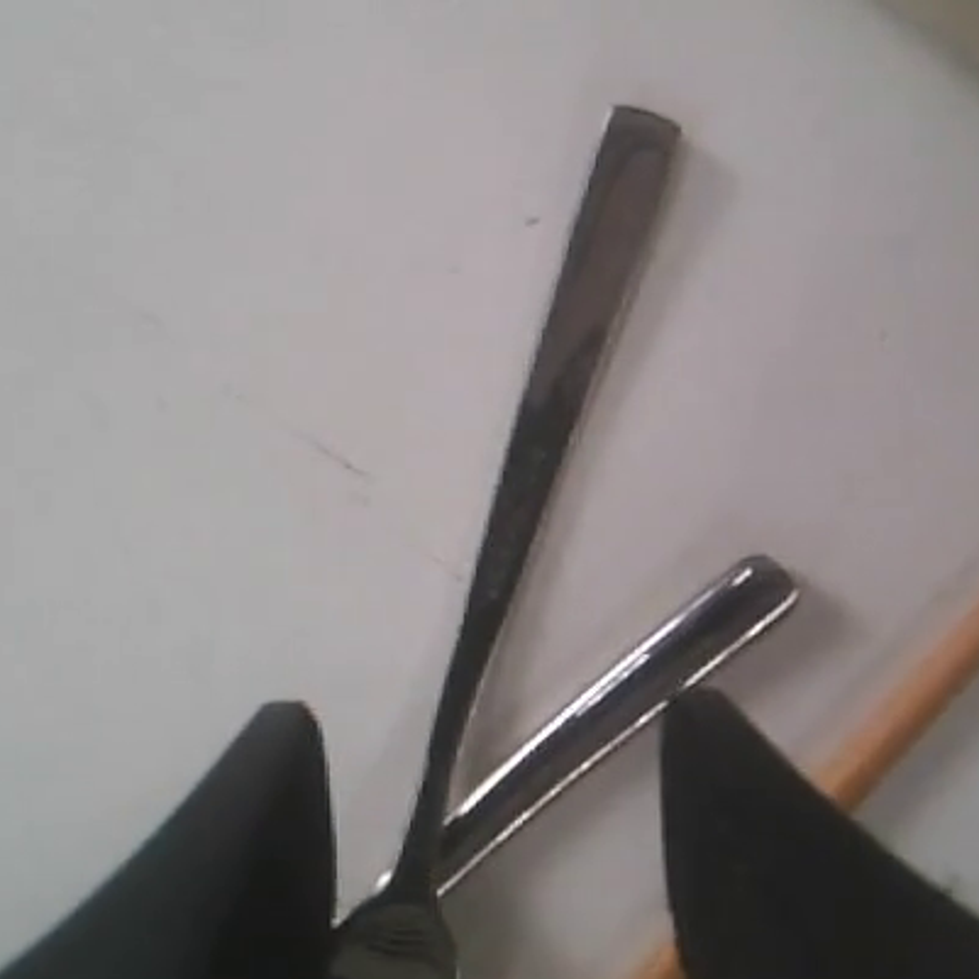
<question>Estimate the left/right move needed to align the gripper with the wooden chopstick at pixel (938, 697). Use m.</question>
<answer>right: 0.067 m</answer>
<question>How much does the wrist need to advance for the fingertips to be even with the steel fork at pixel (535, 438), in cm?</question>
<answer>roughly 5.7 cm</answer>
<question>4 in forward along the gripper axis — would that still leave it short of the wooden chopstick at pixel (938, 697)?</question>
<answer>no</answer>
